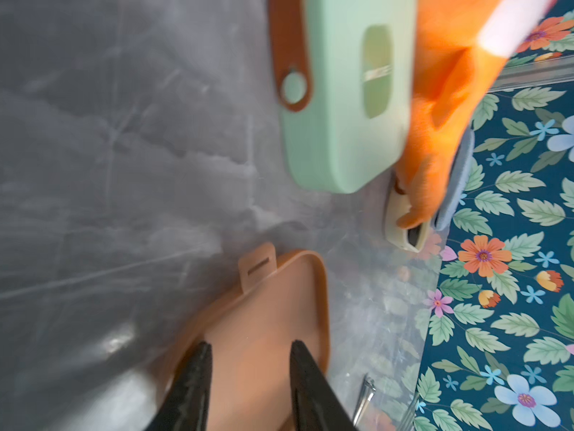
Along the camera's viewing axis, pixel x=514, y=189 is 60.5 cm out.
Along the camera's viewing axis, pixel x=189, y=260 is 9.6 cm out.
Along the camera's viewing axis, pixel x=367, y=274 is 25.5 cm out.
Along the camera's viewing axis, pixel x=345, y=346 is 24.0 cm out.
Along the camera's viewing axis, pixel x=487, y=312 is 61.4 cm out.
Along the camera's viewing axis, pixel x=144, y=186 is 7.8 cm out.
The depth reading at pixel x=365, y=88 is 13.2 cm.
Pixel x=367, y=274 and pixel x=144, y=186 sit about 22.9 cm from each other.
